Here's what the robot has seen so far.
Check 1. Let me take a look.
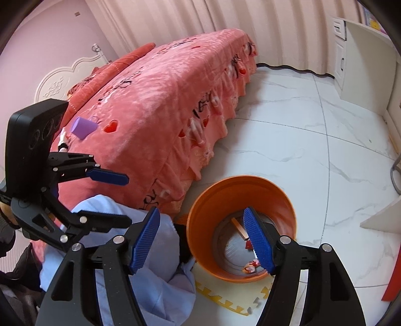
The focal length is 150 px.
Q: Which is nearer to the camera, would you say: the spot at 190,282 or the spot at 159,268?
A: The spot at 159,268.
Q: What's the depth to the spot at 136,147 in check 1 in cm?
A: About 37.4 cm.
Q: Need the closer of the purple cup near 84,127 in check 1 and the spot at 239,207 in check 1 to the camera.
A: The purple cup near 84,127 in check 1.
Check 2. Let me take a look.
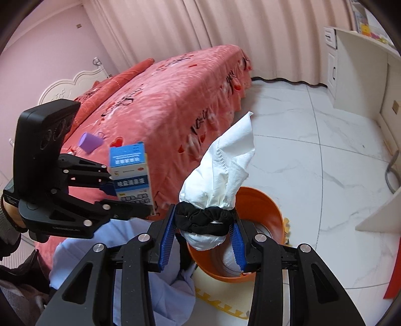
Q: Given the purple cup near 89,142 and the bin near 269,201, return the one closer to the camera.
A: The bin.
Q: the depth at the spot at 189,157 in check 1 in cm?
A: About 59.8 cm.
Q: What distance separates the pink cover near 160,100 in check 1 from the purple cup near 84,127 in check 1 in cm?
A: About 24.5 cm.
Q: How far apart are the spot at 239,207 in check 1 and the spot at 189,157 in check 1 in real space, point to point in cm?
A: About 26.2 cm.
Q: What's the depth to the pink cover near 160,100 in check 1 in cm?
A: About 40.6 cm.
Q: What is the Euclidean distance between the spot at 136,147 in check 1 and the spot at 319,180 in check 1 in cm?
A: About 76.1 cm.
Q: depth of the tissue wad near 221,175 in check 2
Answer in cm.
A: About 9.3 cm.
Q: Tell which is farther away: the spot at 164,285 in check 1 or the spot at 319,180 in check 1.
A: The spot at 319,180 in check 1.
